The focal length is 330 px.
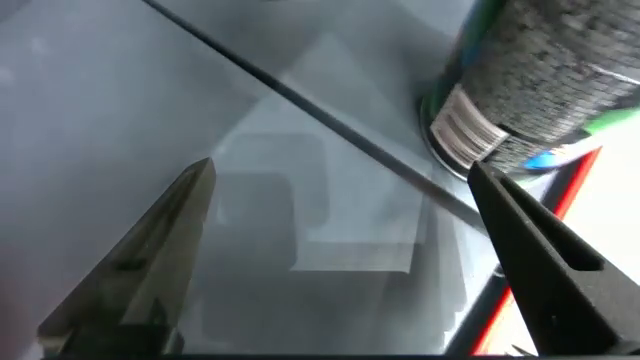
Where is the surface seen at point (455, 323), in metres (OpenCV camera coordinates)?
(0.056, 0.056, 0.134)

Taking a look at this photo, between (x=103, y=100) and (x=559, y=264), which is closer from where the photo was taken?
(x=559, y=264)

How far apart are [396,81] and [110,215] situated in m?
0.16

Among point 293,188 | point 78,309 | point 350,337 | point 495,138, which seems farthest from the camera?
point 293,188

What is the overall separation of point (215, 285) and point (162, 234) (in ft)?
0.21

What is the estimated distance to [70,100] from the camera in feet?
0.58

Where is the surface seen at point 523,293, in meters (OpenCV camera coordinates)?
(0.058, 0.030, 0.093)

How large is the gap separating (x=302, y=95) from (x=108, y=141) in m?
0.10

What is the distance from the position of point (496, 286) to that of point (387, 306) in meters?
0.05

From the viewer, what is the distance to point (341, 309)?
138mm

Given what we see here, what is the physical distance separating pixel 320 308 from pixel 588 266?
0.305 feet

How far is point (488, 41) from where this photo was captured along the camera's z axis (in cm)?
9.4

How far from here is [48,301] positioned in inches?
5.63

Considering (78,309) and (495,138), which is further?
(495,138)

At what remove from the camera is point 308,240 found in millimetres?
148

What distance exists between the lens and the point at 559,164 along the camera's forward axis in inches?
4.70

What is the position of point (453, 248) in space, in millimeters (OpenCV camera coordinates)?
(59, 27, 144)

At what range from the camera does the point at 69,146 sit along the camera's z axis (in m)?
0.17

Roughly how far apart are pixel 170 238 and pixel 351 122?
10.7cm

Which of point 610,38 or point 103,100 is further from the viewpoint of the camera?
point 103,100

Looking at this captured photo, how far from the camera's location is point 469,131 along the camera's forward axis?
0.396ft

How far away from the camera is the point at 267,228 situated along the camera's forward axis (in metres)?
0.15

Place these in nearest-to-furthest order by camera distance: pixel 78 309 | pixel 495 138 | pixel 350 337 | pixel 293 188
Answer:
pixel 78 309, pixel 495 138, pixel 350 337, pixel 293 188
